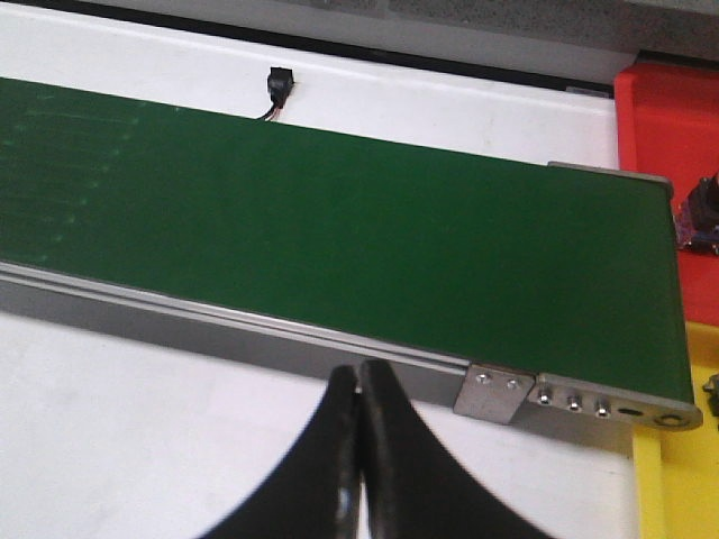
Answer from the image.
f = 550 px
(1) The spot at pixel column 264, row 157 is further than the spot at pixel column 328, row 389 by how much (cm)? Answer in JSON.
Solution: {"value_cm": 26.5}
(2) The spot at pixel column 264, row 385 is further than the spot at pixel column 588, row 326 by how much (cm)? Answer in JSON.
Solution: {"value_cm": 5.3}
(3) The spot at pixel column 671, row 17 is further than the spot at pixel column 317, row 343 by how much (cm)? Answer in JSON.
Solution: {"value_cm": 12.7}
